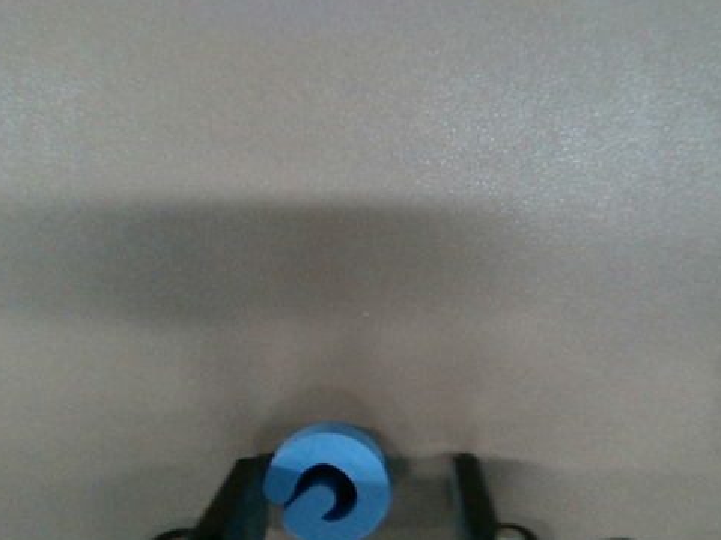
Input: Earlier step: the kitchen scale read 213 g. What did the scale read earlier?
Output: The scale read 213 g.
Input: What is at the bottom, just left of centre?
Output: A rounded, curled letter-like piece
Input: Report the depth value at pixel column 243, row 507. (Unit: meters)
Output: 0.135
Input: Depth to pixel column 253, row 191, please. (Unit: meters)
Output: 0.147
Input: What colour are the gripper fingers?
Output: The gripper fingers are black.
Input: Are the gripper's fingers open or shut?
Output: The gripper's fingers are open.
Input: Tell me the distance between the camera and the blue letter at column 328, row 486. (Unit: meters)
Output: 0.144
